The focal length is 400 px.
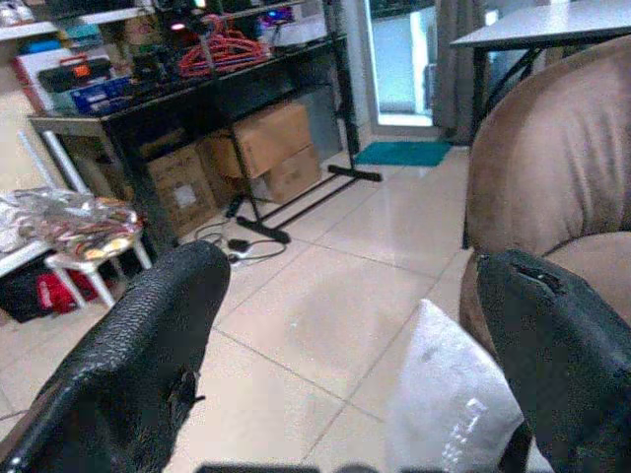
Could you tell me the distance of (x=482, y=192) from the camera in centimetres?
76.0

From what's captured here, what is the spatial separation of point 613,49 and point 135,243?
157.9 centimetres

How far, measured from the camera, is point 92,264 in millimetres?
1411

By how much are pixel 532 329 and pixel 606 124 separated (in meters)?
0.90

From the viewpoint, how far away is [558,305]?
0.240 feet

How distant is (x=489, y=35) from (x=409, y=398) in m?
1.00

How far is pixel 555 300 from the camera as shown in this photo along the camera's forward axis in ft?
0.24

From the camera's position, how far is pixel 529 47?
1023 mm

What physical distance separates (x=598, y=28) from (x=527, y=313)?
1148 millimetres

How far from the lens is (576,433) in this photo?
0.07 meters

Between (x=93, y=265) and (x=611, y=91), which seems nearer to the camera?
(x=611, y=91)

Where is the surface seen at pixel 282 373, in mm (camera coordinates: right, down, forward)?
(-112, 395, 1151)

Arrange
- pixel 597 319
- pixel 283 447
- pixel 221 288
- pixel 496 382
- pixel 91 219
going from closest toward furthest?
pixel 597 319 < pixel 221 288 < pixel 496 382 < pixel 283 447 < pixel 91 219

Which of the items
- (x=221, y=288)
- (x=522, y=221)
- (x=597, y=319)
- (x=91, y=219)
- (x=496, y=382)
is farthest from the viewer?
(x=91, y=219)

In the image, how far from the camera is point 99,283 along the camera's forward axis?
4.771 feet

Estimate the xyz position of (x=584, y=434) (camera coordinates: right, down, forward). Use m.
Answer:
(0.042, 0.032, 0.064)

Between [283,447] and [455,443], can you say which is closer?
[455,443]

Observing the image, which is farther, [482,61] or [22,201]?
[22,201]

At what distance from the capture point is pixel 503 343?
0.09 m

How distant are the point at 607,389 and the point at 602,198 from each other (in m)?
0.92

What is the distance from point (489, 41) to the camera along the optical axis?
1061 millimetres

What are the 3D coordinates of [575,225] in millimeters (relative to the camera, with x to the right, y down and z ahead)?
(522, -24, 821)

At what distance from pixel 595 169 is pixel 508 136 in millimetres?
200
